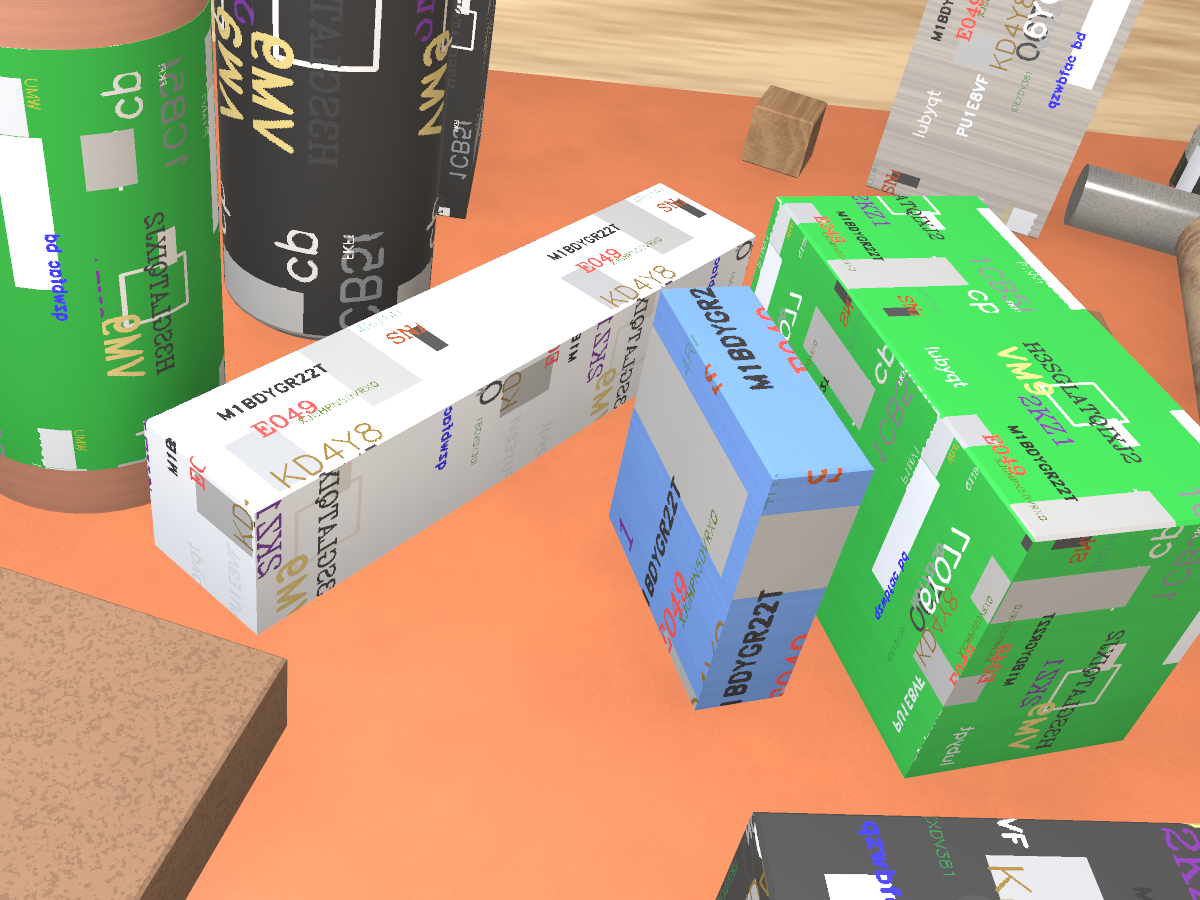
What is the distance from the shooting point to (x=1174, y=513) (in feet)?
0.85

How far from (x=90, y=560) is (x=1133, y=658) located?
252 mm

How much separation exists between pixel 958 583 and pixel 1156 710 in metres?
0.10

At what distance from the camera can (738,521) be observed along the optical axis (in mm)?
271

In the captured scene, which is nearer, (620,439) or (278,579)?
(278,579)

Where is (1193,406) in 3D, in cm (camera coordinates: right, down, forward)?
(21.2, -1.6, 44.4)

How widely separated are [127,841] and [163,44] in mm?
157

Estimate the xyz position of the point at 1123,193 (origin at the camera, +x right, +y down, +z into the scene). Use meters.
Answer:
(0.217, -0.106, 0.516)

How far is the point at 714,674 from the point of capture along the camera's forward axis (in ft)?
0.97

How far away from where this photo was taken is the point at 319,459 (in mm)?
287

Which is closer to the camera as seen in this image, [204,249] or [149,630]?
[149,630]

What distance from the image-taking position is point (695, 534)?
11.54 inches

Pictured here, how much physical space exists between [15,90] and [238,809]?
15.3 cm

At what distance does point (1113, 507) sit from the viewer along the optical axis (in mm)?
257

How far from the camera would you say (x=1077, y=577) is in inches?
10.21

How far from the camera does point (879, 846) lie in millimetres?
212

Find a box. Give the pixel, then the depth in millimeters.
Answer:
[732, 493], 272 millimeters

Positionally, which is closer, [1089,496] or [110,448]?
[1089,496]
